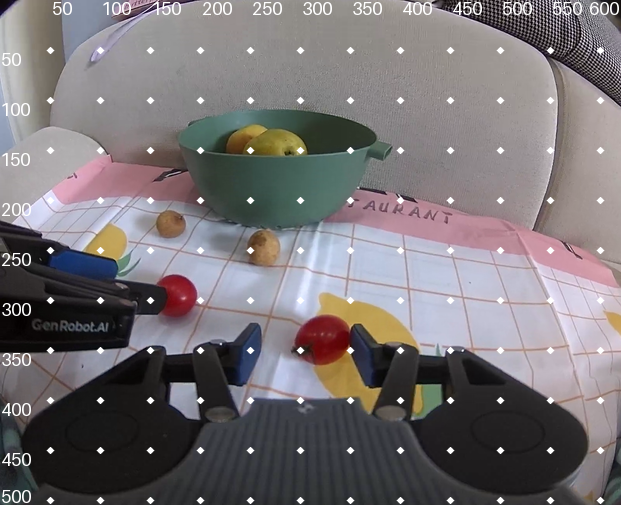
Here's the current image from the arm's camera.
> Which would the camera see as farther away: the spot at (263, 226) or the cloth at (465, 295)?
the spot at (263, 226)
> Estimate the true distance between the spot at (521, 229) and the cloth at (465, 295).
6.7 in
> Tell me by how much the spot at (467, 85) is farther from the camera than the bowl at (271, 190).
2.8 in
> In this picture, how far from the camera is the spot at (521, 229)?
11.3 in
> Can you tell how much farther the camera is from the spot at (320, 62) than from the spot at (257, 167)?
4.3 in
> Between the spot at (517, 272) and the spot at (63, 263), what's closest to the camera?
the spot at (63, 263)
